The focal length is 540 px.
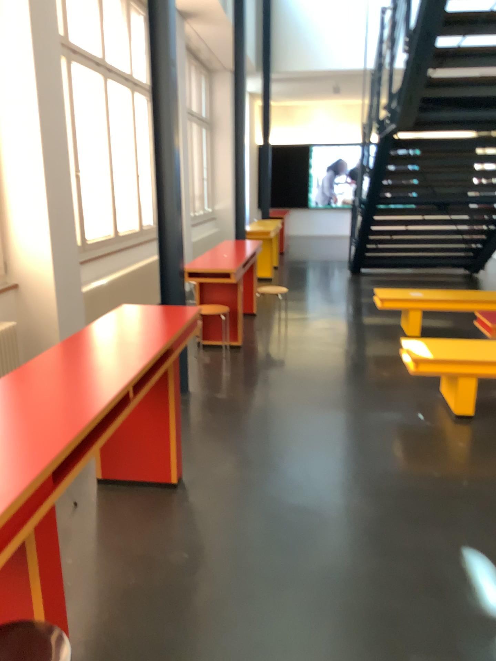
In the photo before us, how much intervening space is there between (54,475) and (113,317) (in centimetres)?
146

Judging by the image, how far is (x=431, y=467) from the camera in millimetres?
3191

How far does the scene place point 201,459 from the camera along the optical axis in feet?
10.8

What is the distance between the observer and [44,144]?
377 cm

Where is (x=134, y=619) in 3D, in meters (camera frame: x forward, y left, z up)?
(2.07, 0.43, -1.13)

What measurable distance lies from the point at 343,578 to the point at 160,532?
0.88 m

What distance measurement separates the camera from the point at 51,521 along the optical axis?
4.99 feet

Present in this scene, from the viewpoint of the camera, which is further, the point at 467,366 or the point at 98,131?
the point at 98,131

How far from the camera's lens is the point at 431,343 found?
4168 millimetres

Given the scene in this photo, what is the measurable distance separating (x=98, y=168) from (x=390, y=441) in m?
3.29

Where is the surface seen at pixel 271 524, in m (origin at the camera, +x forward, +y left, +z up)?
(2.66, -0.12, -0.98)

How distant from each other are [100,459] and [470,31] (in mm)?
3964

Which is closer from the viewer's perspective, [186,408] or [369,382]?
[186,408]

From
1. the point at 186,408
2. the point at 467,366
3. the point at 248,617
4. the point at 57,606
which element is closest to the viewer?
the point at 57,606

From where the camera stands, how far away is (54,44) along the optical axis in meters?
3.78

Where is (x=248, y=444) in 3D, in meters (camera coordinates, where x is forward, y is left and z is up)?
(3.50, -0.01, -0.78)

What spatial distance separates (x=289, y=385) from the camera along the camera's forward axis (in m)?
4.50

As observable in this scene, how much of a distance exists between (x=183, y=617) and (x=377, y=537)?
3.26 feet

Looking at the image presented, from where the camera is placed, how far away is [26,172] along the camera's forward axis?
378 centimetres

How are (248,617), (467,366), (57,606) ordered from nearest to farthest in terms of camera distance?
1. (57,606)
2. (248,617)
3. (467,366)

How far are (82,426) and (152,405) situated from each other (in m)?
1.16

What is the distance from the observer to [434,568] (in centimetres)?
235

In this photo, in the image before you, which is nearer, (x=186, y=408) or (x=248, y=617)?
(x=248, y=617)
